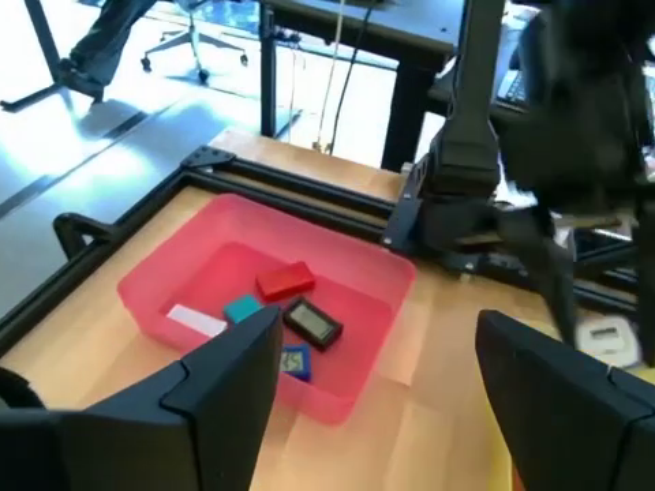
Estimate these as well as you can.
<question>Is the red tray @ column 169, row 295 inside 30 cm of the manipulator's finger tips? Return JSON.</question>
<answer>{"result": false}</answer>
